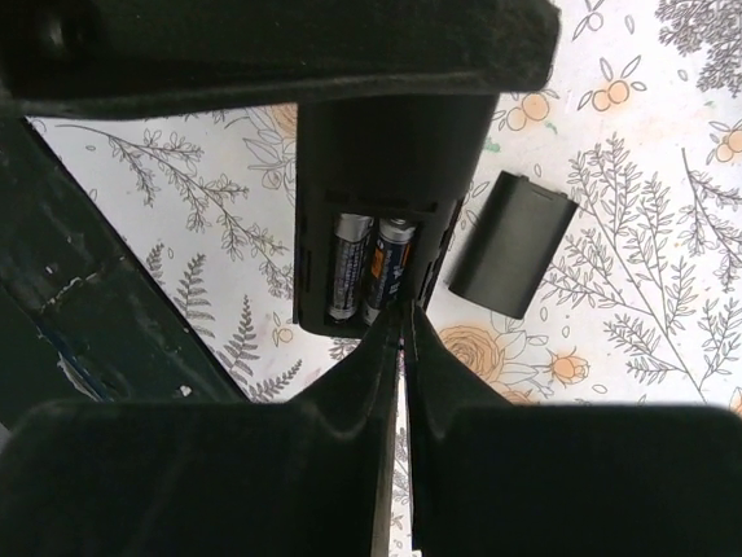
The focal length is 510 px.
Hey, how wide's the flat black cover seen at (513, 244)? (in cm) ~4.0 centimeters
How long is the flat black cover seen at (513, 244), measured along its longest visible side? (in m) ~0.062 meters
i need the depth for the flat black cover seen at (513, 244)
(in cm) ~23.5 centimeters
